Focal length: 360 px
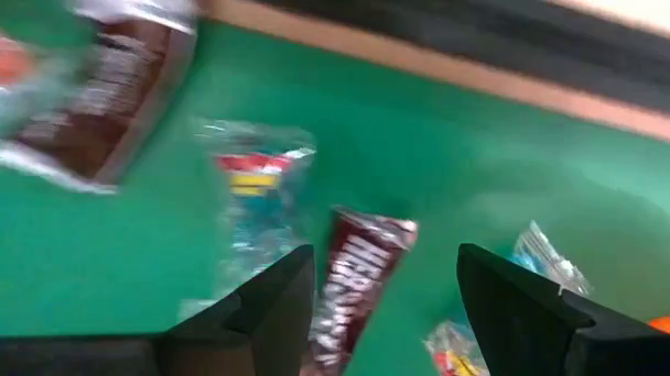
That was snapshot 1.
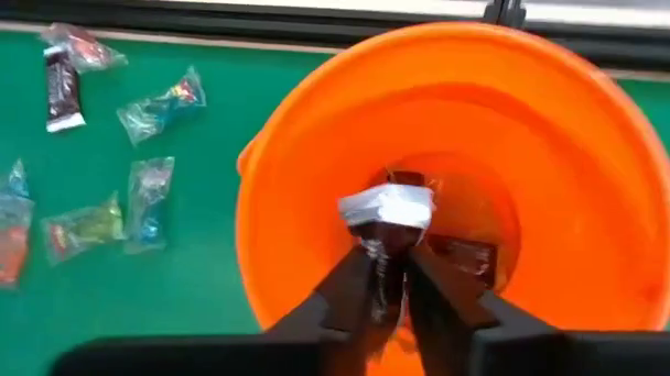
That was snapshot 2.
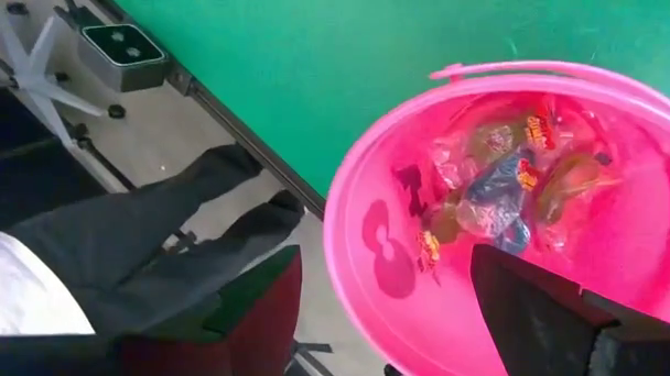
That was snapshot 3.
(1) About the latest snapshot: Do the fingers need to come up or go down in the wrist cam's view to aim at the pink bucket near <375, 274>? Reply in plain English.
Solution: It has to go down to point at the pink bucket near <375, 274>.
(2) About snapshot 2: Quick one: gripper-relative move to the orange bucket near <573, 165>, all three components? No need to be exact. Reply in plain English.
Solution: Move 3 inches to the right, 1 inch up and 2 inches forward.
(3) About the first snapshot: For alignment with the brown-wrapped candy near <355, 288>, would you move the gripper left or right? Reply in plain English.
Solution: Pretty sure it's left.
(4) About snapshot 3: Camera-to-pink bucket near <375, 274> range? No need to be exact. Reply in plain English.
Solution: Its depth is about 7 inches.
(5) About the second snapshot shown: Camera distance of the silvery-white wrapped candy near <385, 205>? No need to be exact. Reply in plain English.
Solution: I'd estimate 4 inches.
